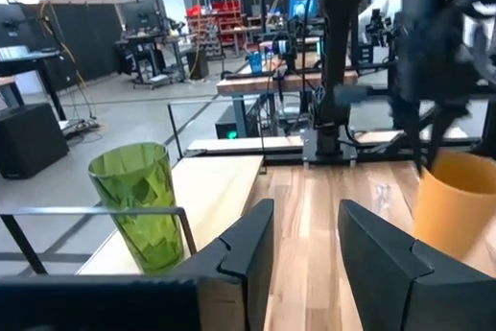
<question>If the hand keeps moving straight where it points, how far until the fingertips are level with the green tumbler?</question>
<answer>21.0 cm</answer>
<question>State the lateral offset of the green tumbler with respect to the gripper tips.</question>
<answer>17.5 cm to the left</answer>
